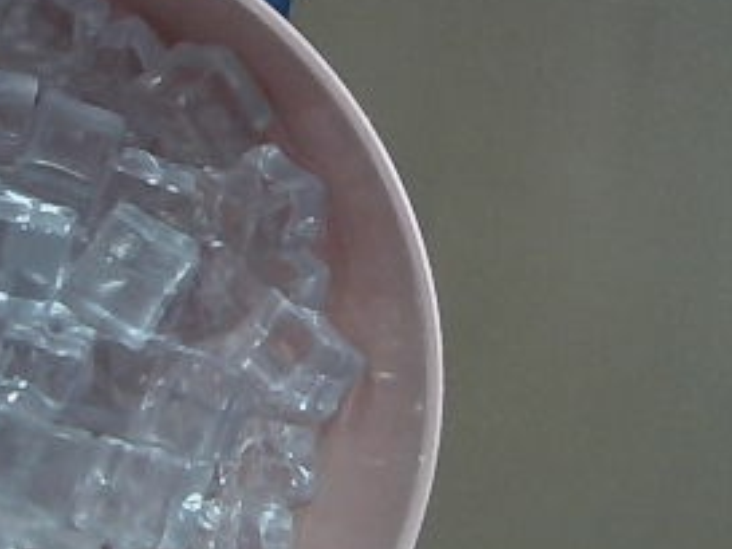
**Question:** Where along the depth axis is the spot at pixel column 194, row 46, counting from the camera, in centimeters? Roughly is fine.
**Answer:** 29

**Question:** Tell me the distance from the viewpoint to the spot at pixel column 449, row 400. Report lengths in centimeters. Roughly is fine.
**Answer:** 35

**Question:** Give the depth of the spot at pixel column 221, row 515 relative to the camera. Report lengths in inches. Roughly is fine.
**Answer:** 12

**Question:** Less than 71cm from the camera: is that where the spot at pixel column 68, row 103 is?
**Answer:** yes

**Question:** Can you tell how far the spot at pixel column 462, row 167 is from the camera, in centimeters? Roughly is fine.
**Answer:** 34

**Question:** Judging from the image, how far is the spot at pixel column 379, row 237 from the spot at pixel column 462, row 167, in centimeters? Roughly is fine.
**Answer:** 8

